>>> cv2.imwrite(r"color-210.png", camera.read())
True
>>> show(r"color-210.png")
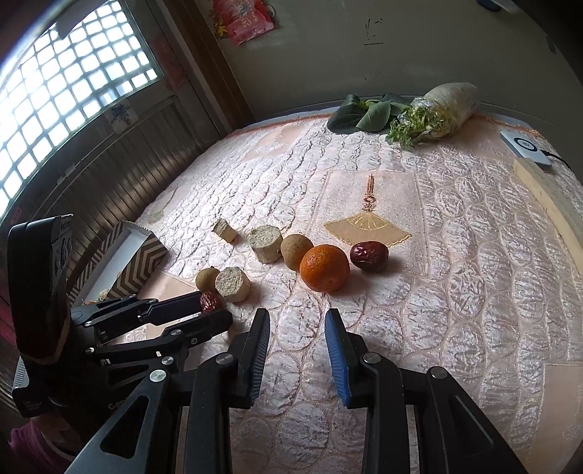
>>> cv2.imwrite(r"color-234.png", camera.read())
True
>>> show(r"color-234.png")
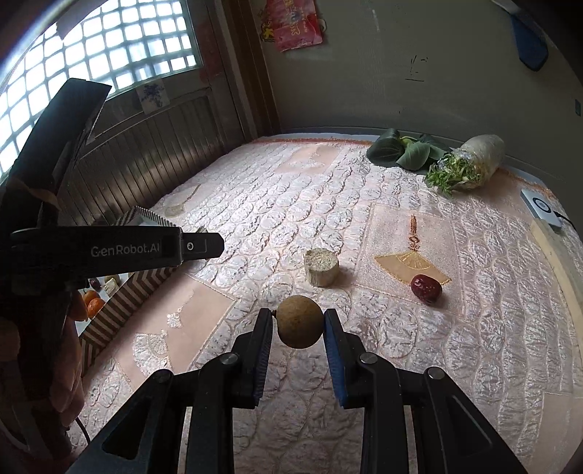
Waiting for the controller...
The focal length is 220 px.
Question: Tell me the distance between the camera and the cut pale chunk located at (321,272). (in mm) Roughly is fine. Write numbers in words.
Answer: One hundred eighty-four millimetres

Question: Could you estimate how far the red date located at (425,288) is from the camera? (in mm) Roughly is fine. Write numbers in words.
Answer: One hundred fifty-three millimetres

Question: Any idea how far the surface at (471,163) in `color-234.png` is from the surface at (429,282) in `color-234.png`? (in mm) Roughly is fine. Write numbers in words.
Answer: Two hundred ten millimetres

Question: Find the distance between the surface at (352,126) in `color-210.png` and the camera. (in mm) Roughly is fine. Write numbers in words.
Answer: Three hundred twenty-seven millimetres

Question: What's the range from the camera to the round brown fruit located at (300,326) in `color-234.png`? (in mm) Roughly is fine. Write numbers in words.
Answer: One hundred seven millimetres

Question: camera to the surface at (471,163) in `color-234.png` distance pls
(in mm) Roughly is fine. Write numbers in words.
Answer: Two hundred fourteen millimetres

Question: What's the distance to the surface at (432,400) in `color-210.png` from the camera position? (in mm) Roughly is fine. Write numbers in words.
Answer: Fifty-two millimetres

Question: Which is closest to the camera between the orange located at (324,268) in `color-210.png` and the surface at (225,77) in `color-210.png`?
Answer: The orange located at (324,268) in `color-210.png`

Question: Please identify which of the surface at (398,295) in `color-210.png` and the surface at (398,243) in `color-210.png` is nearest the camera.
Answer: The surface at (398,295) in `color-210.png`

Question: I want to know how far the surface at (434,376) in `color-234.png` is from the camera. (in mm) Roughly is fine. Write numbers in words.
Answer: Fifty-nine millimetres

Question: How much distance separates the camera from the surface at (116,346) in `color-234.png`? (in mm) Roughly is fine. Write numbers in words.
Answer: One hundred seventy-eight millimetres

